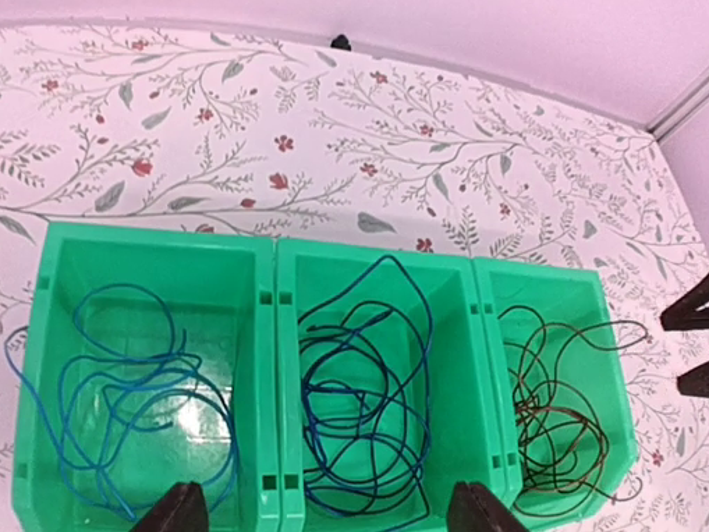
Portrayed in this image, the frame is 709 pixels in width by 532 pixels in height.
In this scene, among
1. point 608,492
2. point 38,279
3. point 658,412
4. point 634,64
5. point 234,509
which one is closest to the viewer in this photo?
point 38,279

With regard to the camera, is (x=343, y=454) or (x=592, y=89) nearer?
(x=343, y=454)

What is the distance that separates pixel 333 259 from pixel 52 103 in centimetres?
28.0

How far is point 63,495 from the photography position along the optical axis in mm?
194

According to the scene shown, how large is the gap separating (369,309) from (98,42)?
13.66 inches

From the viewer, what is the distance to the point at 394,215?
15.13 inches

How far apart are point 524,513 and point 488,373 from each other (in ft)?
0.36

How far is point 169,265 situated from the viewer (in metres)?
0.24

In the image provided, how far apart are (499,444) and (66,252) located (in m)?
0.25

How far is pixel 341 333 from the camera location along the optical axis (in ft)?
1.04

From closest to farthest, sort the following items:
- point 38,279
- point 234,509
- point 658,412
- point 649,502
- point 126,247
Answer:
point 38,279 → point 126,247 → point 234,509 → point 649,502 → point 658,412

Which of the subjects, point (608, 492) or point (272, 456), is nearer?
point (272, 456)

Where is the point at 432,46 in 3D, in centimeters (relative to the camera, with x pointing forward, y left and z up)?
(51.8, -9.5, 25.9)

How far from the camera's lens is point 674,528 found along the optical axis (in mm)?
348

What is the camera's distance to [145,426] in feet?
0.83

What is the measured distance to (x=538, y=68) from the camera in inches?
22.31

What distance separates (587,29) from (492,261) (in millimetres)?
417

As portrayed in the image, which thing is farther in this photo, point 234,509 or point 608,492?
point 608,492

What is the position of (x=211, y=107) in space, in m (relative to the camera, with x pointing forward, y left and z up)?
(0.371, 0.119, 0.133)

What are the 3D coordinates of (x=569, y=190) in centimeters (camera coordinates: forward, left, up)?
(48.7, -23.8, 8.4)

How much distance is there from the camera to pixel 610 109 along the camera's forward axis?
2.131 feet

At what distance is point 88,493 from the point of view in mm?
221

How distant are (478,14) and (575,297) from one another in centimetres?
34.6
